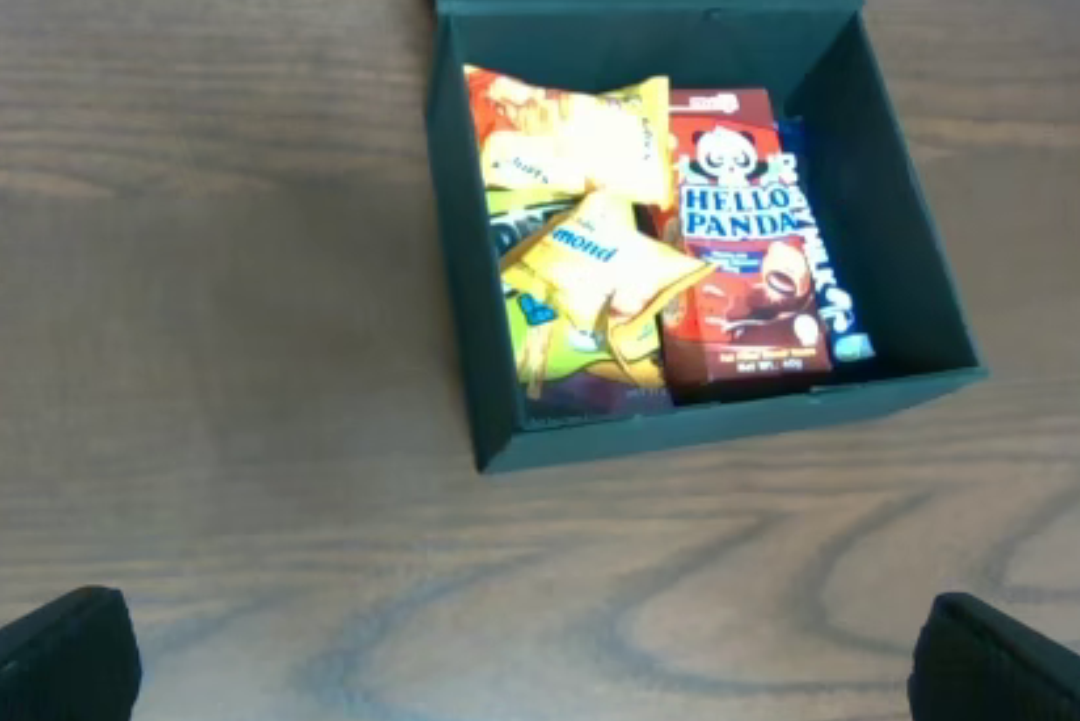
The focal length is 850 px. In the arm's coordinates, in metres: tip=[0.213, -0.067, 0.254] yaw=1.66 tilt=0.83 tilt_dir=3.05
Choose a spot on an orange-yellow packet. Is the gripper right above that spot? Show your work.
Orange-yellow packet: pixel (572, 142)
Spot straight below the gripper: (385, 649)
Offset right in the picture ≈ 0.063 m
Offset up in the picture ≈ 0.201 m
Picture right, in the arm's axes = (cos(yaw), sin(yaw)) = (cos(1.66), sin(1.66)) = (-0.089, 0.996)
Picture up, in the arm's axes = (-sin(yaw), cos(yaw)) = (-0.996, -0.089)
Move = offset right × picture right + offset up × picture up = 0.063 × (-0.089, 0.996) + 0.201 × (-0.996, -0.089) = (-0.206, 0.045) m
Goal = tip + move = (0.213, -0.067) + (-0.206, 0.045) = (0.007, -0.022) m
Distance to move = √((-0.206)² + 0.045²) = 0.211 m
Lined up (within 0.02 m)? 0.211 ≥ 0.02, so no
